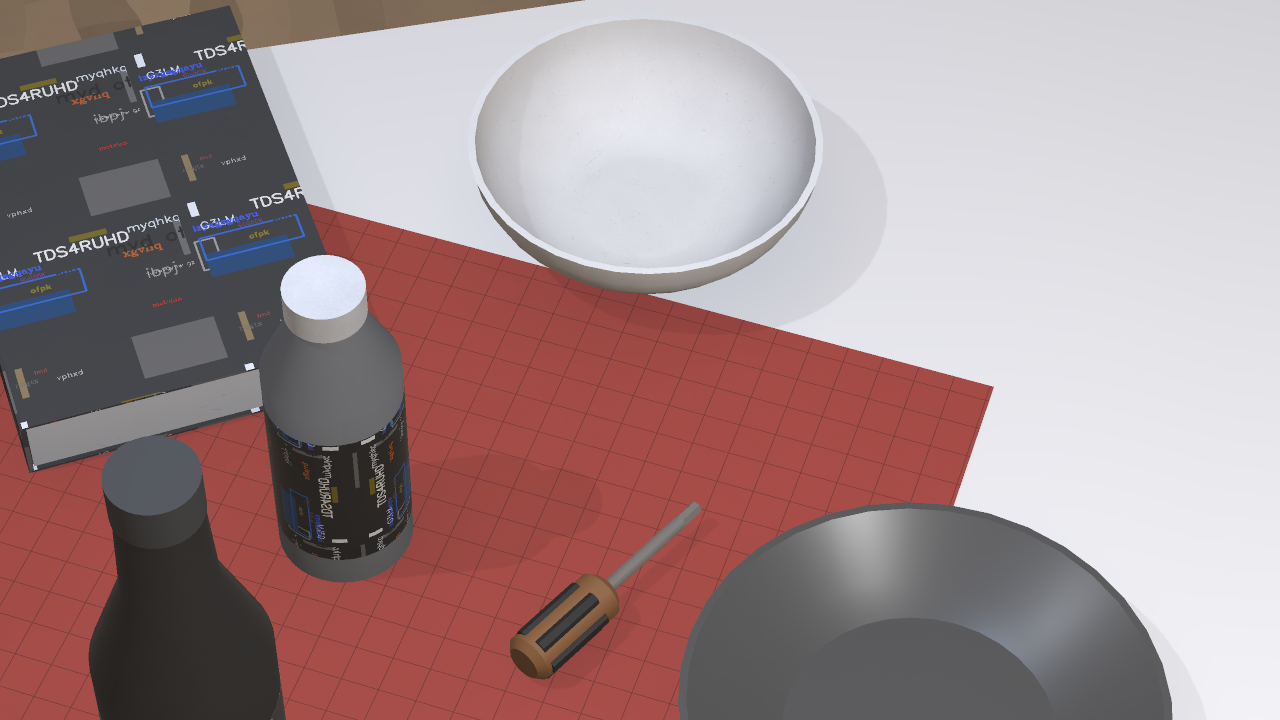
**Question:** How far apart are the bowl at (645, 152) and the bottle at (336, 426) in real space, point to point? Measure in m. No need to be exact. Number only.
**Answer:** 0.3

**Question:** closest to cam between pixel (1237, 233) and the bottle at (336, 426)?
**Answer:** bottle at (336, 426)

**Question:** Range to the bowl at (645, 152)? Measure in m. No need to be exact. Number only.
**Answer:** 1.3

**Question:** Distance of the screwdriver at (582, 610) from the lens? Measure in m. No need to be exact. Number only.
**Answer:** 1.2

